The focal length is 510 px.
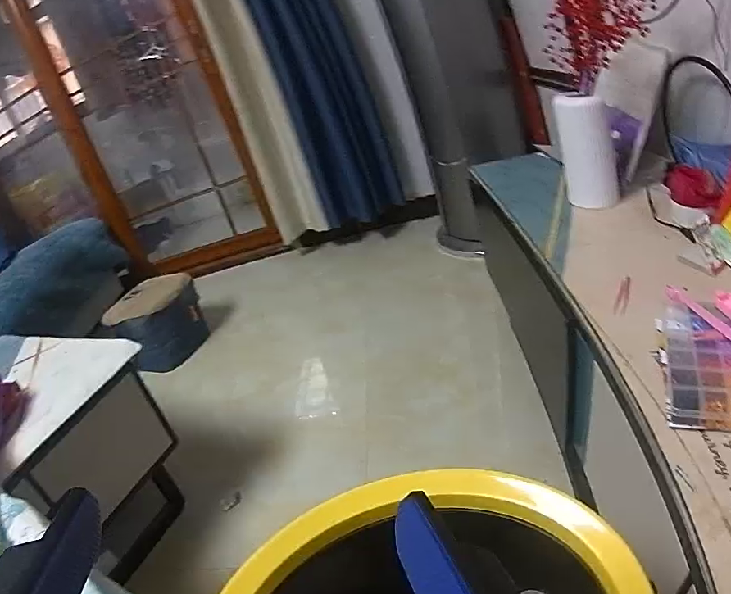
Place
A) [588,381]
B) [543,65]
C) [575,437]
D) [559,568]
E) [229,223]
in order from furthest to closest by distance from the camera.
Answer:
1. [229,223]
2. [543,65]
3. [575,437]
4. [588,381]
5. [559,568]

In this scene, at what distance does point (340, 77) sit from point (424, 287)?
2.820 feet

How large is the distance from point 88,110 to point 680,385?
255.5cm

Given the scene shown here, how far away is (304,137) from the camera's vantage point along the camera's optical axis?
6.004 feet

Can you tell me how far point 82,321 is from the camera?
1.843 meters

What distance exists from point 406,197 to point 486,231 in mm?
986

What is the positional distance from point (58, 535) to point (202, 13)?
6.455 feet

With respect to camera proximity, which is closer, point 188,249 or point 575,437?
point 575,437

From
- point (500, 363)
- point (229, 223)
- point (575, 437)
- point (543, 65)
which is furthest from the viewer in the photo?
point (229, 223)

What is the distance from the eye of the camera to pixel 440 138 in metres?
1.639

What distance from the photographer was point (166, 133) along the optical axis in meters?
2.190

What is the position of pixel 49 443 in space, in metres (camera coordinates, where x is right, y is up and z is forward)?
(-0.507, -0.231, 0.673)

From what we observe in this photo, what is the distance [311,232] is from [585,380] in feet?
5.599

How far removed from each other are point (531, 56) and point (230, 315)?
4.775 feet

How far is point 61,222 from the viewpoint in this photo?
2337 millimetres

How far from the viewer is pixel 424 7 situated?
1390mm

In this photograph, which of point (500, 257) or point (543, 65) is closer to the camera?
point (500, 257)

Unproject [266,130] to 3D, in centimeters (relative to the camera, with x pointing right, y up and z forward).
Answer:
(-35.9, 66.1, 188.3)

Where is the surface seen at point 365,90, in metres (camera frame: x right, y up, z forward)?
(0.034, 0.795, 1.834)

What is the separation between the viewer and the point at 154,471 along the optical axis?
924 mm

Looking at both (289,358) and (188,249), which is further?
(188,249)

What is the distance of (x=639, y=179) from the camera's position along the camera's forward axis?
0.862 meters

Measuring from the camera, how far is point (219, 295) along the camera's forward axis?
6.652ft
